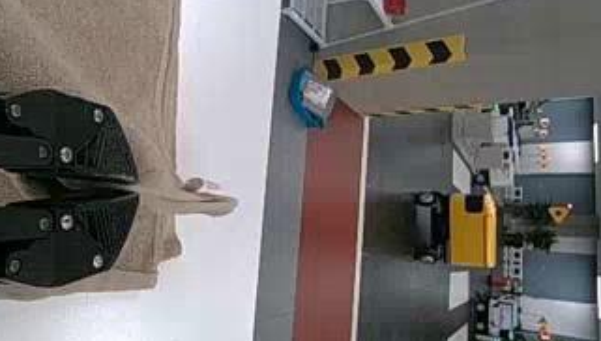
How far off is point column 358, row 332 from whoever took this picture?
The depth is 2.88 metres.
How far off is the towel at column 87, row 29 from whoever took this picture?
The depth is 0.27 metres.
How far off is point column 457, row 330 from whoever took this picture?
The depth is 6.44 metres.
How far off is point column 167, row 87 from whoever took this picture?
The depth is 0.33 metres.
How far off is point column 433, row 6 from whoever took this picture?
The depth is 2.10 metres.
